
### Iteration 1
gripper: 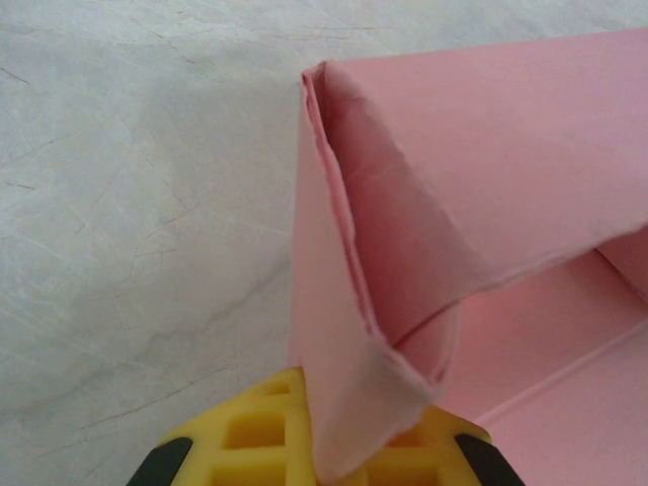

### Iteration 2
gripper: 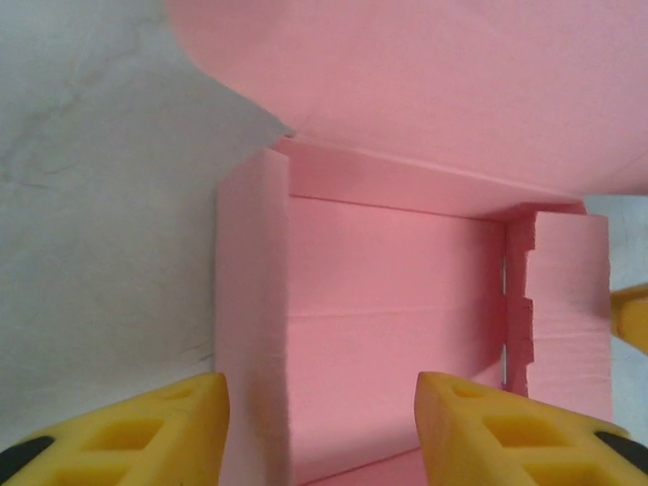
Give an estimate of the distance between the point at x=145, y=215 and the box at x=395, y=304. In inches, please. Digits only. 3.9
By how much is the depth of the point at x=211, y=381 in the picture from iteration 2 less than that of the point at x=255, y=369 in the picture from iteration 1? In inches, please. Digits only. 1.7
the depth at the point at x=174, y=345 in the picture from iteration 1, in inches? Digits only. 4.9
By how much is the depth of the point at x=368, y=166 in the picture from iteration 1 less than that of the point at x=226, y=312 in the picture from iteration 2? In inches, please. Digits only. 1.4
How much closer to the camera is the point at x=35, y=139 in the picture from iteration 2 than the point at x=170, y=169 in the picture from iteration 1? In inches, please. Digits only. 1.9
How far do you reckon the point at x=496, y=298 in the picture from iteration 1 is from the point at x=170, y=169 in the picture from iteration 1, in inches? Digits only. 5.3
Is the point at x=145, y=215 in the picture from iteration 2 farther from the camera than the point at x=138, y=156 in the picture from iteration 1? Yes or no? No.
